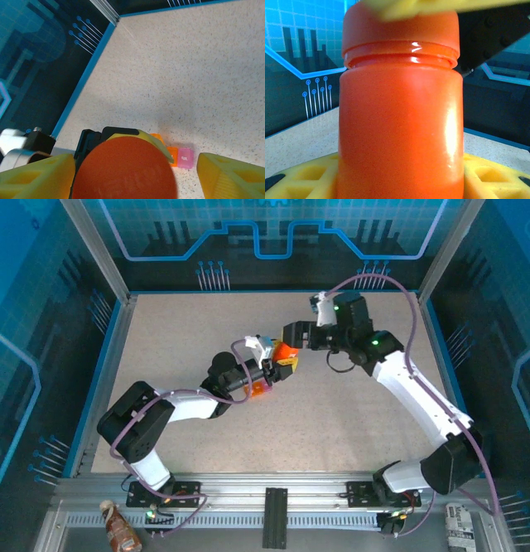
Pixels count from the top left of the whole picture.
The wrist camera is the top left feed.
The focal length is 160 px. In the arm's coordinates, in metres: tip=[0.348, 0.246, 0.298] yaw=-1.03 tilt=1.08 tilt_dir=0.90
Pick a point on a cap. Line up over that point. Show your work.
Cap: at (124, 166)
Going straight down, the gripper lands at: (135, 161)
Error right in the picture ≈ 0.006 m (measured in the arm's xy plane; from this camera angle, the point appears left of the landing spot)
Error up in the picture ≈ -0.005 m
Picture right, in the arm's axes = (cos(yaw), sin(yaw)) = (cos(-1.03), sin(-1.03)) = (0.515, -0.857)
Picture up, in the arm's axes = (-sin(yaw), cos(yaw)) = (0.857, 0.515)
Move = error right × picture right + error up × picture up = 0.006 × (0.515, -0.857) + (-0.005) × (0.857, 0.515) = (-0.001, -0.008) m
Goal = tip + move = (0.348, 0.246) + (-0.001, -0.008) = (0.347, 0.238) m
Length of the move = √((-0.001)² + (-0.008)²) = 0.008 m
Already lined up (within 0.02 m)? 0.008 < 0.02, so yes
